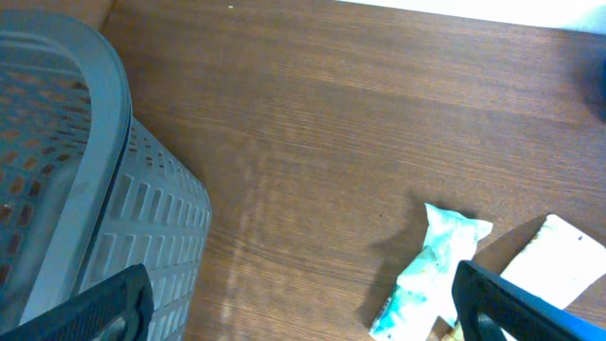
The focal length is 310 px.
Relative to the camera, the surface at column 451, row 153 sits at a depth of 16.5 inches.
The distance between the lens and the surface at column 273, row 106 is 18.1 inches.
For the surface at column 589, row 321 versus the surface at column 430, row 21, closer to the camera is the surface at column 589, row 321.
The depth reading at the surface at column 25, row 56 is 8.0 inches.
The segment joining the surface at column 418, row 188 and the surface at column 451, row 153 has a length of 2.7 inches.
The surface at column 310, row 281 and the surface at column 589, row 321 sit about 12.9 inches from each other.
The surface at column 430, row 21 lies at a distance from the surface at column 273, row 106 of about 10.9 inches.
